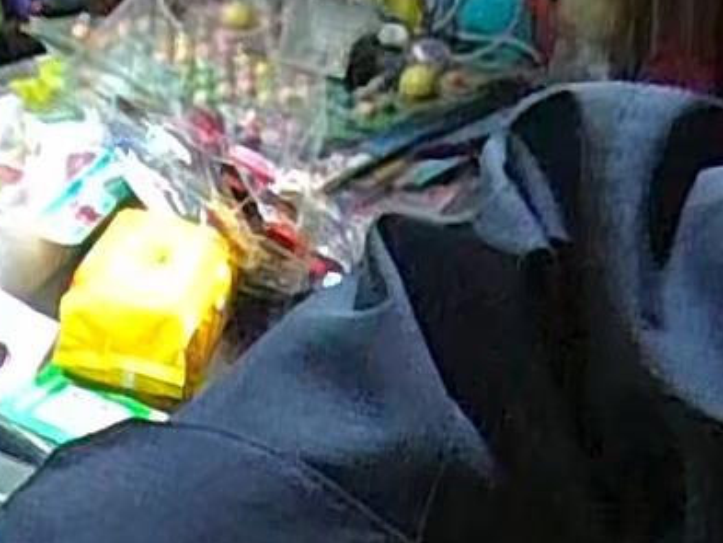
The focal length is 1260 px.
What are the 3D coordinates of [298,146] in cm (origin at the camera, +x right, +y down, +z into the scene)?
(-6.8, -13.5, 136.5)

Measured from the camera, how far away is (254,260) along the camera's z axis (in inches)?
41.14

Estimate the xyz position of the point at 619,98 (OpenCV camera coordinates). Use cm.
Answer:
(6.4, -4.3, 32.1)

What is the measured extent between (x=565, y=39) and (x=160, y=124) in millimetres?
857

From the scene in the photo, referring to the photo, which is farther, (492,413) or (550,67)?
(550,67)

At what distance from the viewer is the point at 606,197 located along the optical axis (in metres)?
0.300

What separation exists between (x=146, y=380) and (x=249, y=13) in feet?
3.354

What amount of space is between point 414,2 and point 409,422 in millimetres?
1604

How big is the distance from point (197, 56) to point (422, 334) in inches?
47.61

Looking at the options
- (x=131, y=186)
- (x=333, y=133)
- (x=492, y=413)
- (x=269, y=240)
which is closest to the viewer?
(x=492, y=413)

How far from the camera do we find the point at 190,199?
1.072 meters

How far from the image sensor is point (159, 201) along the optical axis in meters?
1.100

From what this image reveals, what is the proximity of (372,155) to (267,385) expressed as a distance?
3.755ft

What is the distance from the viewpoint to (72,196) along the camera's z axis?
110.1cm

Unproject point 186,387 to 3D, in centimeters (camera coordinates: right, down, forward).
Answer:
(-13.2, 8.8, 94.5)

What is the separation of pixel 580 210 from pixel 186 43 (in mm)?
1221

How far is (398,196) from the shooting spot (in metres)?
1.429

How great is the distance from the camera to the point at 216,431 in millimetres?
266

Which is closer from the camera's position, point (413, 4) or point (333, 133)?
point (333, 133)

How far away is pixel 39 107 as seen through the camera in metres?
1.337

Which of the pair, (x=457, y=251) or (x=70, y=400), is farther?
(x=70, y=400)

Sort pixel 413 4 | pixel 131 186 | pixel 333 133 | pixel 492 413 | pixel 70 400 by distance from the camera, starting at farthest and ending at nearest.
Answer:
pixel 413 4, pixel 333 133, pixel 131 186, pixel 70 400, pixel 492 413

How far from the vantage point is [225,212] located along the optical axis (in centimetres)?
104.1
